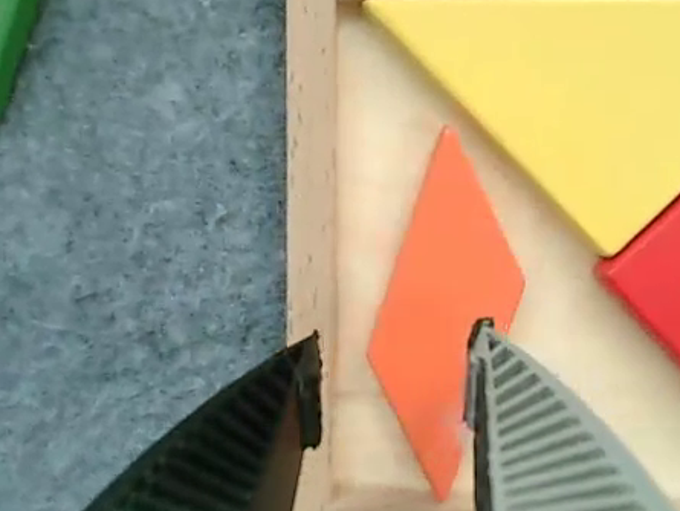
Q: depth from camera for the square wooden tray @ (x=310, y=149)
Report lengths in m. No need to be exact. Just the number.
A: 0.14
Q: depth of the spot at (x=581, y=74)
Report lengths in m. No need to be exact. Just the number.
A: 0.13
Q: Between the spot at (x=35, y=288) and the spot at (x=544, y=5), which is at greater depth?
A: spot at (x=35, y=288)
